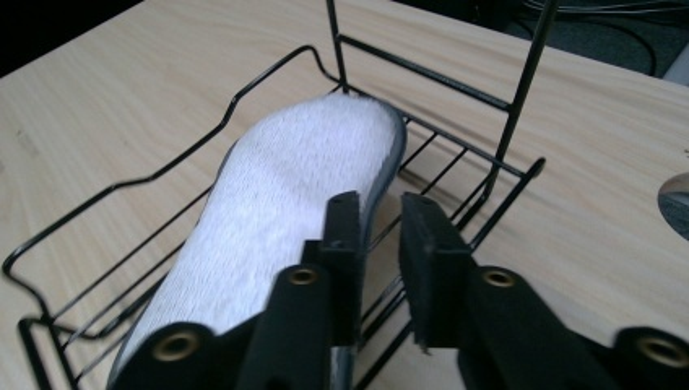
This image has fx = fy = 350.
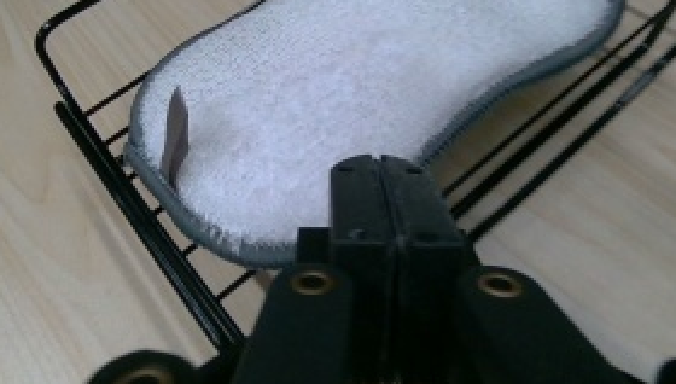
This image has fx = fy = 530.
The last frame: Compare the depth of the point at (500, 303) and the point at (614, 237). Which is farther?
point at (614, 237)

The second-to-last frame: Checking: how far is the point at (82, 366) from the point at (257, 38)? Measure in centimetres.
28.0

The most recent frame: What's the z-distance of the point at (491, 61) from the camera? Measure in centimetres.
15.4

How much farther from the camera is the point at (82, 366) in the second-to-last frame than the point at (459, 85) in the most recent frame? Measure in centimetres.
2.5

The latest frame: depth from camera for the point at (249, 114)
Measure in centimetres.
15.1

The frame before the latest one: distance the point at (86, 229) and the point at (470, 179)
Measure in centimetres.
24.2

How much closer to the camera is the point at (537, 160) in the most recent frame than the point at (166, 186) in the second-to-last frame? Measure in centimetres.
4.5

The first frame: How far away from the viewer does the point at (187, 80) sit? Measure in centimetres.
30.4

